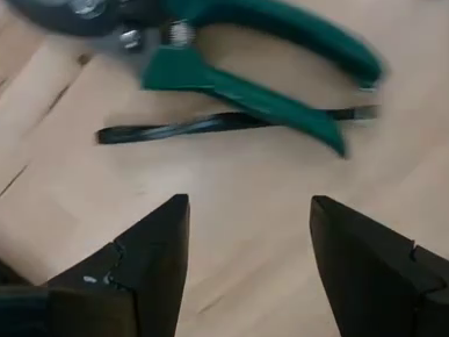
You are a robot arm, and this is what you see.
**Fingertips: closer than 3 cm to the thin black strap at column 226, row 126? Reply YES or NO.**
NO

